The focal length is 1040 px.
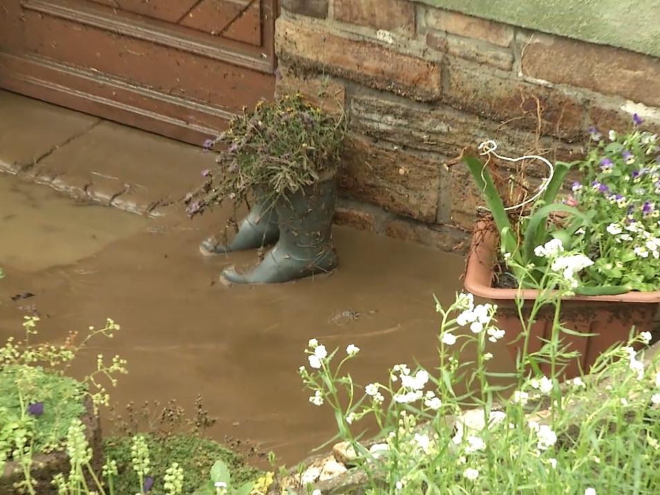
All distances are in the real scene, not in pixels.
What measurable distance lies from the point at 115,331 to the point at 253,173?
2.15 ft

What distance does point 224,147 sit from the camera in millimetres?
4223

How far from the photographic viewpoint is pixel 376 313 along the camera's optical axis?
10.7 ft

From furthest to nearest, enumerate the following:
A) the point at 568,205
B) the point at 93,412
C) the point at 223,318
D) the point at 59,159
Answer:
the point at 59,159
the point at 223,318
the point at 568,205
the point at 93,412

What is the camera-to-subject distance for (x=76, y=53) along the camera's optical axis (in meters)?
4.38

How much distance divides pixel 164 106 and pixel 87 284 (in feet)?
3.64

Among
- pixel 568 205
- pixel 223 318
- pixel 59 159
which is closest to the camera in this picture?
pixel 568 205

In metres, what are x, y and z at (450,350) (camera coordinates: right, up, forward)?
(0.36, -0.31, 3.11)

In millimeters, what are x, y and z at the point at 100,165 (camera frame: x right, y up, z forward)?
(-916, 327, 4107)

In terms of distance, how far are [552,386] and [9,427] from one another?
109cm

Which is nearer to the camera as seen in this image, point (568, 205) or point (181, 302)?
point (568, 205)

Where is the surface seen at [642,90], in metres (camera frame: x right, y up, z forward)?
(0.89, 0.45, 2.98)

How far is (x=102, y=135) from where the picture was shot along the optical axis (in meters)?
4.32

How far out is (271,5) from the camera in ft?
12.5

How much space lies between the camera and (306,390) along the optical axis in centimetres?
295

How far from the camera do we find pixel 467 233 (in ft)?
11.5

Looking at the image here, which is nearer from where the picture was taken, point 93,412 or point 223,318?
point 93,412

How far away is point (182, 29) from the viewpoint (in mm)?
4074

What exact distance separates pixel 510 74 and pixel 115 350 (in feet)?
4.79

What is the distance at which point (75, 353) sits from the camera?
3.05m

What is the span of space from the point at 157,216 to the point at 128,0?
951 mm

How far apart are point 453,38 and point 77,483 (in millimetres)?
1856

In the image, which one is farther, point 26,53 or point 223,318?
point 26,53
